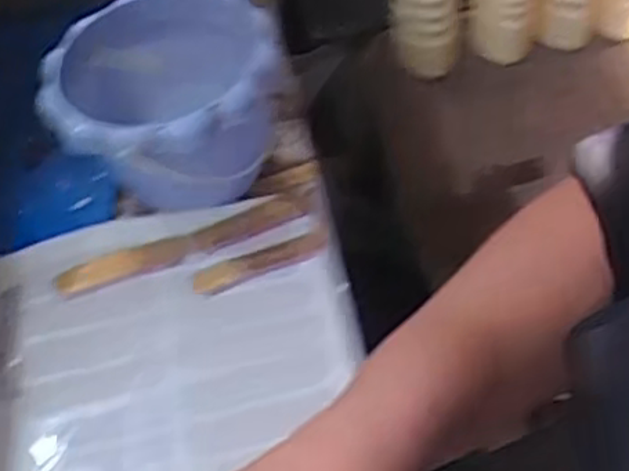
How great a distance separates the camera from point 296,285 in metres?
0.584

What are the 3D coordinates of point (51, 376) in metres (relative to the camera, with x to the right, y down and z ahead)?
(-0.169, 0.091, 0.560)

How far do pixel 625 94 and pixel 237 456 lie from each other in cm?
75.8

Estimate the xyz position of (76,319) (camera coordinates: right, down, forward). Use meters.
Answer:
(-0.158, 0.056, 0.581)

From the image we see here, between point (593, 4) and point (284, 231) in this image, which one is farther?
point (593, 4)

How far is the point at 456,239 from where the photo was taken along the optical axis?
1.015m

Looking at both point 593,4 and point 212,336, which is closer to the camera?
point 212,336

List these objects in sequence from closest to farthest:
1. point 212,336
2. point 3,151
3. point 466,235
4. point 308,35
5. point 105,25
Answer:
1. point 212,336
2. point 105,25
3. point 3,151
4. point 466,235
5. point 308,35

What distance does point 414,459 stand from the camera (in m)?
0.308

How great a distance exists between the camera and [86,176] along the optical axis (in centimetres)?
66.7

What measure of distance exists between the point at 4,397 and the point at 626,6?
2.935ft

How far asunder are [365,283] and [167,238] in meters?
0.559

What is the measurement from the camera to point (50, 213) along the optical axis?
0.684 metres

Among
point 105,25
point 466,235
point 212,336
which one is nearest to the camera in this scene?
point 212,336

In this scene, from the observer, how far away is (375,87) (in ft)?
3.896

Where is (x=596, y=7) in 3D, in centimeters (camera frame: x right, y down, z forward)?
(35.2, -28.5, 109.4)

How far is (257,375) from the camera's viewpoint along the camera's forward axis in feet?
1.794

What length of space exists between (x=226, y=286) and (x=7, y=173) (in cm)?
23.0

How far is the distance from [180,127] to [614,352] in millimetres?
308

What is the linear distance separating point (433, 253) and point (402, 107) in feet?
0.670

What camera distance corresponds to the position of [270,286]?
584 mm

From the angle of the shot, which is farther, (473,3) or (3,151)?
(473,3)

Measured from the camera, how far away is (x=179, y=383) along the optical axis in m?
0.549
